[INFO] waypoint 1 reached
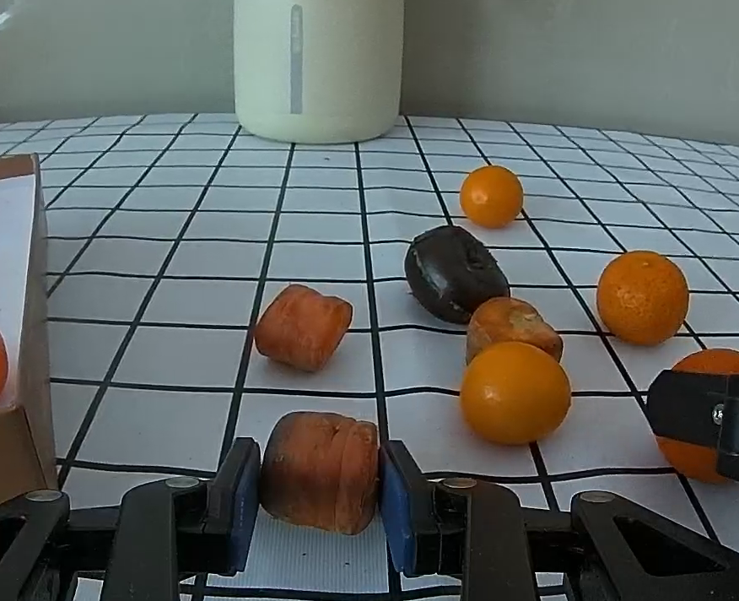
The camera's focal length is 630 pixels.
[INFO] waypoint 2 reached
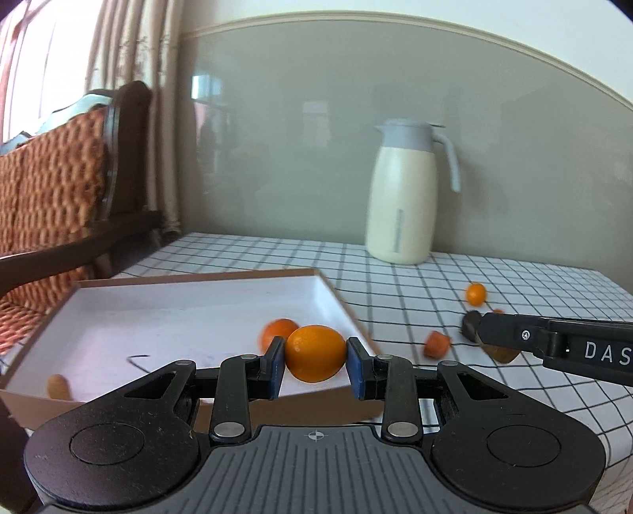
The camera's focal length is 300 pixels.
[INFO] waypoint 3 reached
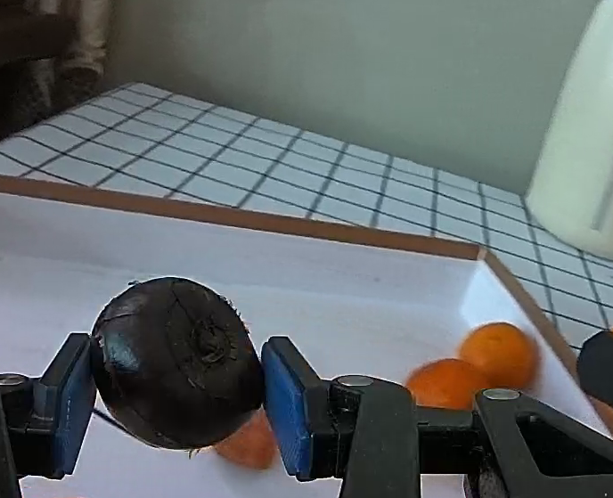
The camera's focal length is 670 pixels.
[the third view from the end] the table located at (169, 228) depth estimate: 321 millimeters.
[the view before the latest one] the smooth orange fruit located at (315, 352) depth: 133 millimeters.
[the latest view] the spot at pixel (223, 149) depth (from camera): 575 millimeters.
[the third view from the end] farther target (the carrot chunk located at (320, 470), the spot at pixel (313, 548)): The spot at pixel (313, 548).
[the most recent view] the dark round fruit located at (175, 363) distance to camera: 133 millimeters.
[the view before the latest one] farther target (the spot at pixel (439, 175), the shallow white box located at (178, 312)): The spot at pixel (439, 175).
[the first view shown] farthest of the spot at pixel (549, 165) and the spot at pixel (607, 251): The spot at pixel (549, 165).
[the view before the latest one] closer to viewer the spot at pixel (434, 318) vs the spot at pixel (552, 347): The spot at pixel (552, 347).
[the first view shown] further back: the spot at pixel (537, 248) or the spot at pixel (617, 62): The spot at pixel (617, 62).
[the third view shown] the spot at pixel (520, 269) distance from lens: 504 millimeters.
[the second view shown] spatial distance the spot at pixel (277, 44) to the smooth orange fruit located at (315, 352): 717 millimeters.
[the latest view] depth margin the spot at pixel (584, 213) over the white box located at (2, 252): 221 millimeters.
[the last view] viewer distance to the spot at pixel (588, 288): 502 millimeters.
